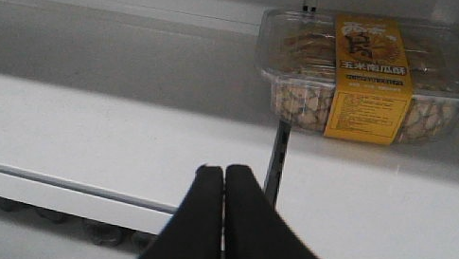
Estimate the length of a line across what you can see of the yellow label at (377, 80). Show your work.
Actual span ≈ 7.3 cm
Edge pixels: (336, 76), (411, 84)
Span in the image = √((411 - 336)² + (84 - 76)²) = 75 px
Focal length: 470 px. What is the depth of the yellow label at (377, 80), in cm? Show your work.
Distance = focal length · actual span / span in the image = 470 · 7.3 / 75 = 45.7 cm
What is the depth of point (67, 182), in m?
0.477
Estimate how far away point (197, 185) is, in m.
0.103
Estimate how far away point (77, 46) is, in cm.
68.3
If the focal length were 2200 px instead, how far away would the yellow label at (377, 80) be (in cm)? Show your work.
Distance = focal length · actual span / span in the image = 2200 · 7.3 / 75 = 214.1 cm
